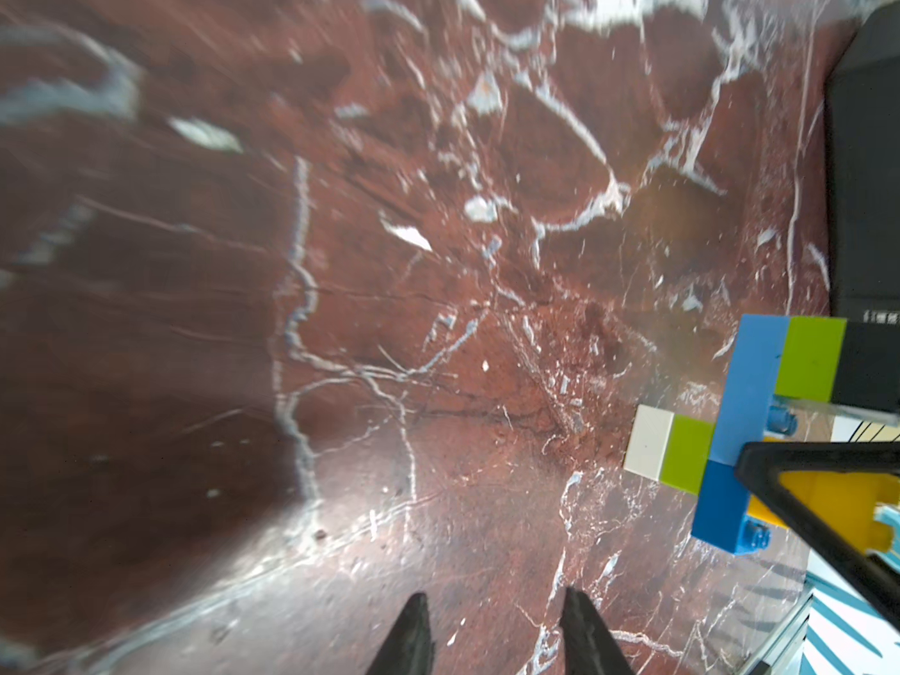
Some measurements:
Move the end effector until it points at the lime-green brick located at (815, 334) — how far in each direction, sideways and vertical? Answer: right 0.13m and up 0.02m
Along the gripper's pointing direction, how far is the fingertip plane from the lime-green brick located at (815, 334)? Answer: 0.10m
